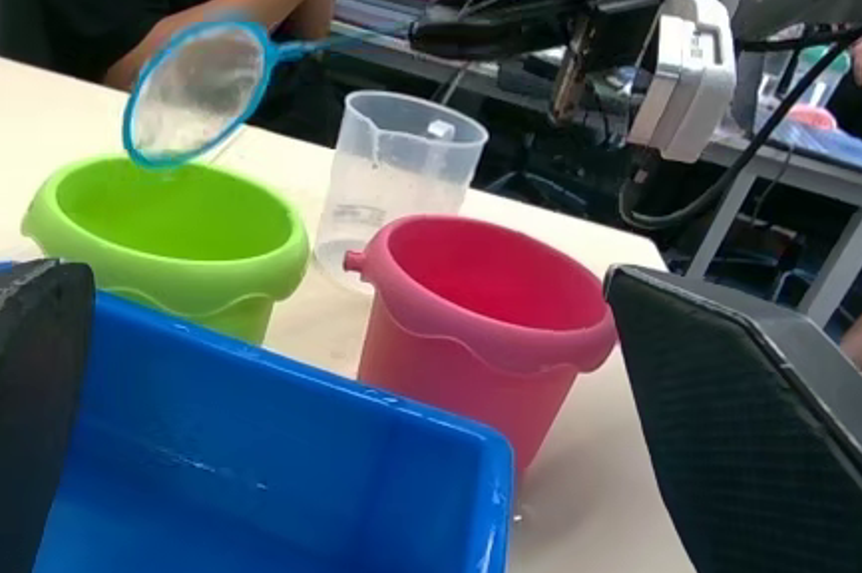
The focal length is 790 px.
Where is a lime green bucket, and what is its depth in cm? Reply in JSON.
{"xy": [196, 243], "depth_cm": 42.6}
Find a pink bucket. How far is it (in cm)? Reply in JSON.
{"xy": [486, 323], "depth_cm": 31.6}
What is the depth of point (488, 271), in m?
0.423
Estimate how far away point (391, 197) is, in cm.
50.6
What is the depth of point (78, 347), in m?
0.096
